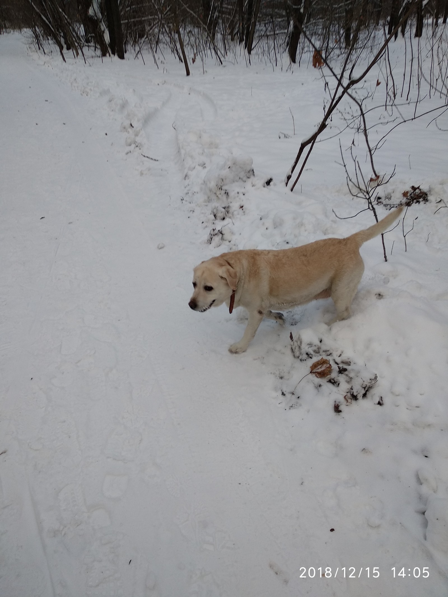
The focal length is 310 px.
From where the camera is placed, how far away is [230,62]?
46.5ft

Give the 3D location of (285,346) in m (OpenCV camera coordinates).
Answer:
(0.72, 0.56, 3.61)

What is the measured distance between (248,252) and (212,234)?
1.74 m

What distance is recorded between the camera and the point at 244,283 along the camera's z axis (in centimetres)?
335

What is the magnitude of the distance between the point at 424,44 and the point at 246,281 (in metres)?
15.2

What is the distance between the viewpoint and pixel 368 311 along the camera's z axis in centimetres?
342

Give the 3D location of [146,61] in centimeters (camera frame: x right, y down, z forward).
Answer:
(-381, -1166, 1525)

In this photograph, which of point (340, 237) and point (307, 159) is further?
point (307, 159)

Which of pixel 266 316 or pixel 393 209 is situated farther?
pixel 393 209

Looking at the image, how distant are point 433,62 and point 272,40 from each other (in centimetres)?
1220

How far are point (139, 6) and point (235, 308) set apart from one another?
20.7m

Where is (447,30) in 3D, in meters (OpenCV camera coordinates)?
(8.94, -10.72, 12.39)

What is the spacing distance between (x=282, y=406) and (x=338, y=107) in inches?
356

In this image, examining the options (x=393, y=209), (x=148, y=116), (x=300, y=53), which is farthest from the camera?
(x=300, y=53)

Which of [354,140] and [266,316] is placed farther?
[354,140]

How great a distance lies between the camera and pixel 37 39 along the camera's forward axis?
19.6 m

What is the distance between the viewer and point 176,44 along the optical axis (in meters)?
15.3

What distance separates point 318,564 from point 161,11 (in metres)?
19.3

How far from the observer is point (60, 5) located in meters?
17.0

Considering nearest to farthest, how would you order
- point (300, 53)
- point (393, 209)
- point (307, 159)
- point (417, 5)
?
point (417, 5)
point (393, 209)
point (307, 159)
point (300, 53)

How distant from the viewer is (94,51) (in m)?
17.3

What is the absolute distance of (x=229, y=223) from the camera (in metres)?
5.25

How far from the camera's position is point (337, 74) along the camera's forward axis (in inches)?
440
